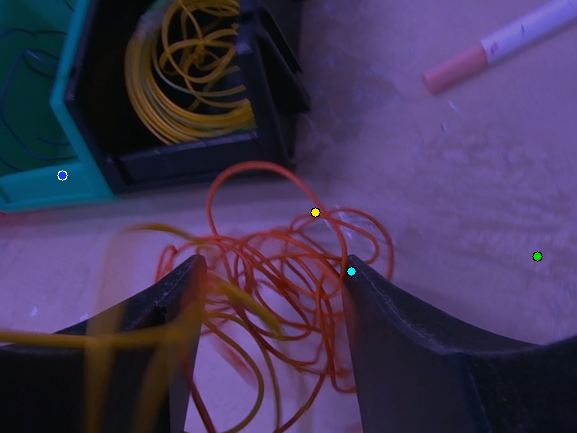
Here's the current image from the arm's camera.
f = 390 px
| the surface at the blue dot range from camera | 25.1 cm |
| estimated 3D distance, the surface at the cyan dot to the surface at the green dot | 9.7 cm |
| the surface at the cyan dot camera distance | 12.9 cm |
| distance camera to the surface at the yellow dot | 22.0 cm |
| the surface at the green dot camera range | 17.1 cm |
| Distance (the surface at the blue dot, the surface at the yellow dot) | 16.8 cm |
